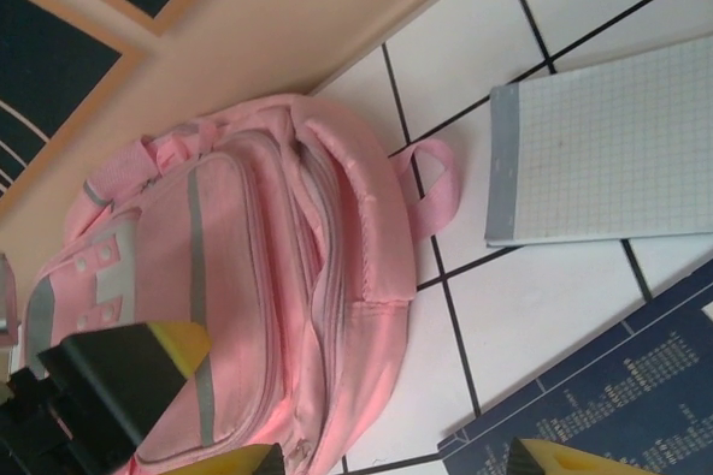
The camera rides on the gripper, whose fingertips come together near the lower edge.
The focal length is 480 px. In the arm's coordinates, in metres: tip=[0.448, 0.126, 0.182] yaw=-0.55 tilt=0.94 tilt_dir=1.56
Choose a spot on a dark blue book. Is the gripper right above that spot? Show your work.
Dark blue book: pixel (650, 408)
Where the gripper would land: (597, 447)
Offset right in the picture ~ 0.024 m
Offset up in the picture ~ 0.016 m
Picture right, in the arm's axes = (cos(yaw), sin(yaw)) = (cos(-0.55), sin(-0.55)) = (0.853, -0.523)
Picture up, in the arm's axes = (-sin(yaw), cos(yaw)) = (0.523, 0.853)
Move = offset right * picture right + offset up * picture up = 0.024 * (0.853, -0.523) + 0.016 * (0.523, 0.853) = (0.029, 0.001) m
New position = tip + move = (0.448, 0.126) + (0.029, 0.001) = (0.477, 0.127) m
Distance to move = sqrt(0.029**2 + 0.001**2) = 0.029 m
Lined up (within 0.02 m)? 0.029 >= 0.02, so no
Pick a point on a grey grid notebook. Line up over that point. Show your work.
Grey grid notebook: pixel (638, 142)
Where the gripper would land: (597, 447)
Offset right in the picture ~ 0.040 m
Offset up in the picture ~ 0.144 m
Picture right, in the arm's axes = (cos(yaw), sin(yaw)) = (cos(-0.55), sin(-0.55)) = (0.853, -0.523)
Picture up, in the arm's axes = (-sin(yaw), cos(yaw)) = (0.523, 0.853)
Move = offset right * picture right + offset up * picture up = 0.040 * (0.853, -0.523) + 0.144 * (0.523, 0.853) = (0.109, 0.102) m
New position = tip + move = (0.448, 0.126) + (0.109, 0.102) = (0.557, 0.228) m
Distance to move = sqrt(0.109**2 + 0.102**2) = 0.149 m
Lined up before the move (within 0.02 m)? 0.149 >= 0.02, so no
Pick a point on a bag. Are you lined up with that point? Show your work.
Bag: pixel (240, 274)
Where the gripper would land: (597, 447)
Offset right in the picture ~ -0.193 m
Offset up in the picture ~ 0.110 m
Picture right, in the arm's axes = (cos(yaw), sin(yaw)) = (cos(-0.55), sin(-0.55)) = (0.853, -0.523)
Picture up, in the arm's axes = (-sin(yaw), cos(yaw)) = (0.523, 0.853)
Move = offset right * picture right + offset up * picture up = -0.193 * (0.853, -0.523) + 0.110 * (0.523, 0.853) = (-0.107, 0.195) m
New position = tip + move = (0.448, 0.126) + (-0.107, 0.195) = (0.341, 0.321) m
Distance to move = sqrt((-0.107)**2 + 0.195**2) = 0.222 m
Lined up (within 0.02 m)? 0.222 >= 0.02, so no
